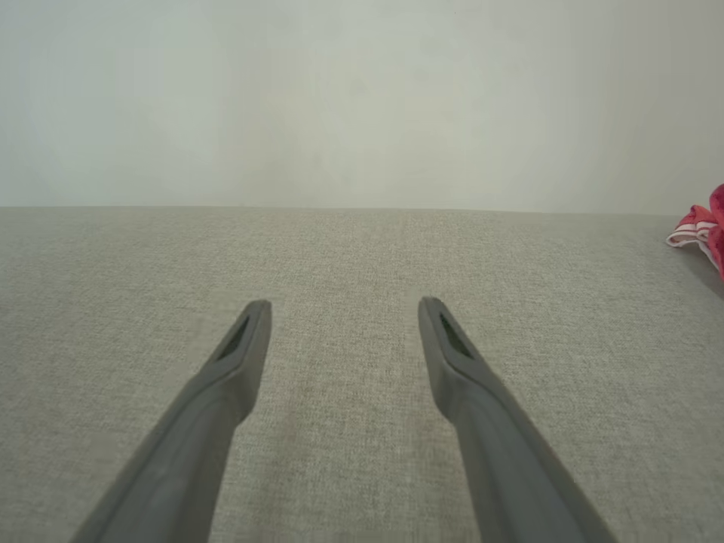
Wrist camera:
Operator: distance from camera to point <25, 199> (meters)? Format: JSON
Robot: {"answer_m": 0.597}
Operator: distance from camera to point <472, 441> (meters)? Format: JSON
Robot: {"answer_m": 0.072}
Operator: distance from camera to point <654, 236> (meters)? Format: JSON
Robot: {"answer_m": 0.289}
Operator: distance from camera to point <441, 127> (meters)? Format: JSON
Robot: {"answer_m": 0.470}
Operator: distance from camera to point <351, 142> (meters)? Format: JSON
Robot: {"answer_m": 0.493}
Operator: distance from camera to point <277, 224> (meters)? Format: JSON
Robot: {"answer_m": 0.303}
